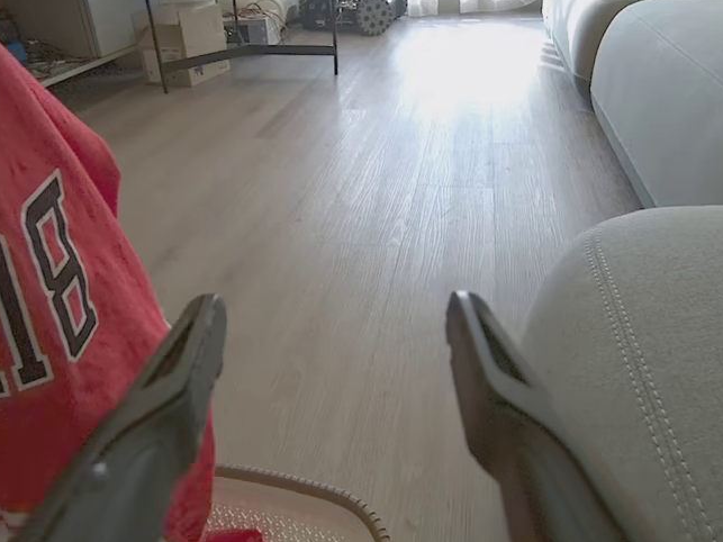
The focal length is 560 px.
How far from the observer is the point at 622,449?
1.094 ft

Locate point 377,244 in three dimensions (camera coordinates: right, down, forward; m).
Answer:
(0.031, -0.054, 1.152)

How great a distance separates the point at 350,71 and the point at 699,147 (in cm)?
181.4

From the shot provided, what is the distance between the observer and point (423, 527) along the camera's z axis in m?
0.64

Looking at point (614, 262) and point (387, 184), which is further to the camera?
point (387, 184)

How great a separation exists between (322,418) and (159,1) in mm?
2028

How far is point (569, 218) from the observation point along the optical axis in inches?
47.46

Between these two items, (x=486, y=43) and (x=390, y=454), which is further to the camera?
(x=486, y=43)

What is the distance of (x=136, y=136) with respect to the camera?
1791mm

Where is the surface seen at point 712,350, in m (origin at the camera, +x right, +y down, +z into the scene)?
(0.204, 0.046, 0.342)

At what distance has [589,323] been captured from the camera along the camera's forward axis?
1.390 feet

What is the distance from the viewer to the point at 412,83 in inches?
86.53

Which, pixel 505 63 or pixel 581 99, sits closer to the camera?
pixel 581 99

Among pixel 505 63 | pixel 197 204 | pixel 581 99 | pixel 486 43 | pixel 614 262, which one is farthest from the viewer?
pixel 486 43

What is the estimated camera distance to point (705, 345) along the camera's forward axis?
34.6 cm

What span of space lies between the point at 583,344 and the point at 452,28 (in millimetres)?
3120

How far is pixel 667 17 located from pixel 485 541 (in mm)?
1139

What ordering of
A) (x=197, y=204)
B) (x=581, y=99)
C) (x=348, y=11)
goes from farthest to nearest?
1. (x=348, y=11)
2. (x=581, y=99)
3. (x=197, y=204)

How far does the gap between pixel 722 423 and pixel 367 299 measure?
71.3 cm

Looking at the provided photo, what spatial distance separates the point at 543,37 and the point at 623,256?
269.5cm

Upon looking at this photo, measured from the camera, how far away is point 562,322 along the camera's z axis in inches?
18.28

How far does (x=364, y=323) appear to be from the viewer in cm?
93.9

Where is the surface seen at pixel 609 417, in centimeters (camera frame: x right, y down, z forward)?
(14.9, 8.7, 35.4)
